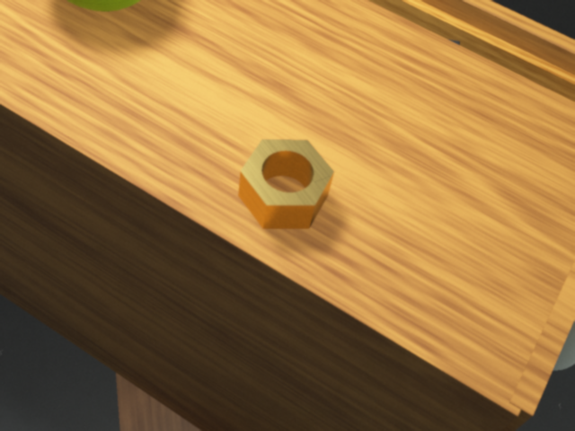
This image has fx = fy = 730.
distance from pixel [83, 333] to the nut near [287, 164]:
30.6 cm
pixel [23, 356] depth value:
61.7 cm
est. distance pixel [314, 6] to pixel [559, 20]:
206.5 cm
